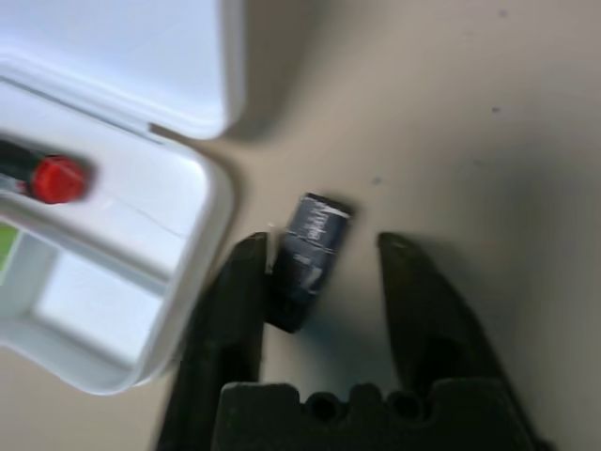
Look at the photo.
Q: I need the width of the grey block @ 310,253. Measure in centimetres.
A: 1.8 centimetres.
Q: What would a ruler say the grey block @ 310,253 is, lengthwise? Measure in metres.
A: 0.043 metres.
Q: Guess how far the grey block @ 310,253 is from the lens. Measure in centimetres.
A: 11.3 centimetres.
